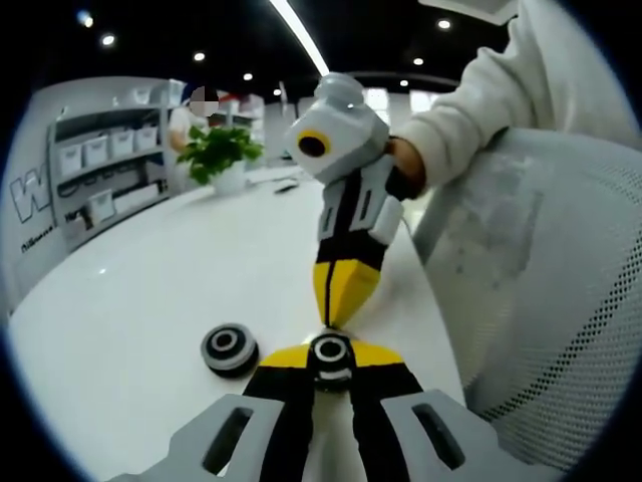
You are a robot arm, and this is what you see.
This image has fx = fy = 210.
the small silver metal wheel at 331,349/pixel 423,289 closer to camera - The small silver metal wheel at 331,349.
